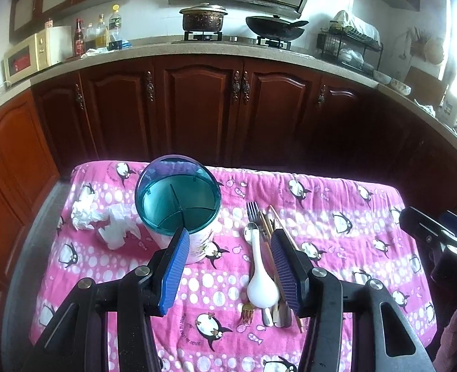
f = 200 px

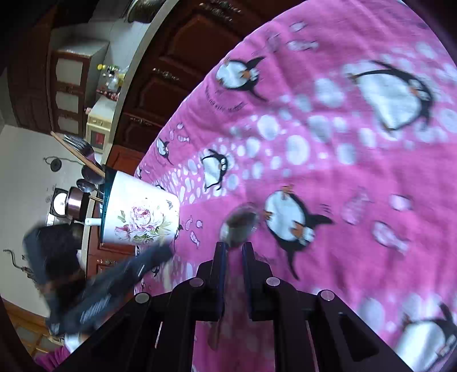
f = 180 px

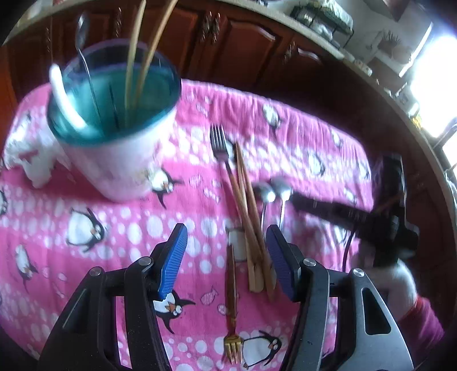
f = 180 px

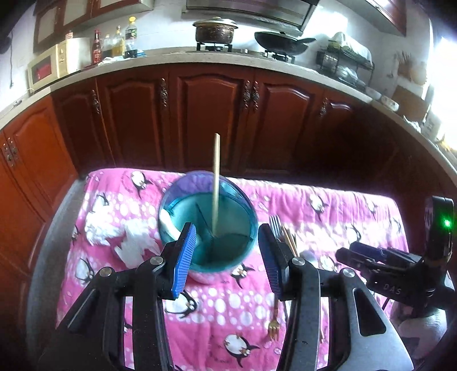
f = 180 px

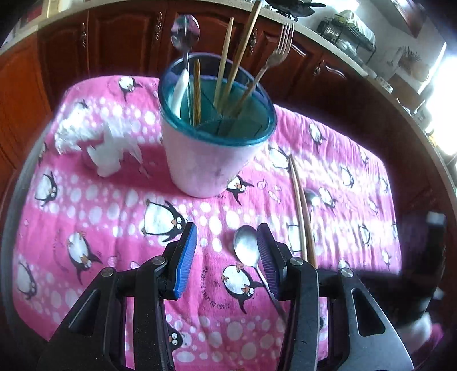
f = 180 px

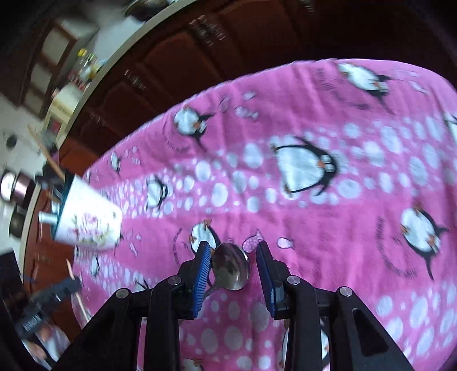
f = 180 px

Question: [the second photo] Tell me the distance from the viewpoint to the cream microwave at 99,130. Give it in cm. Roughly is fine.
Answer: 113 centimetres

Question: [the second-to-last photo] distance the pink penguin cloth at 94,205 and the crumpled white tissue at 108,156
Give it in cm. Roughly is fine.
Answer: 7 centimetres

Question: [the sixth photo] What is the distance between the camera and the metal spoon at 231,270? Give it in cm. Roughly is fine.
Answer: 12 centimetres

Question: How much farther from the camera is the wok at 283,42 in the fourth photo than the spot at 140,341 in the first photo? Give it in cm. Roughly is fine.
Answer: 64 centimetres

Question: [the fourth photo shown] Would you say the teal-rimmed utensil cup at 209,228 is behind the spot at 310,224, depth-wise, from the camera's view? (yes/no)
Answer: No

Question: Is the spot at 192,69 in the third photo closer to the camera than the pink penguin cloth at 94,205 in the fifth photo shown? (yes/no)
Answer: No

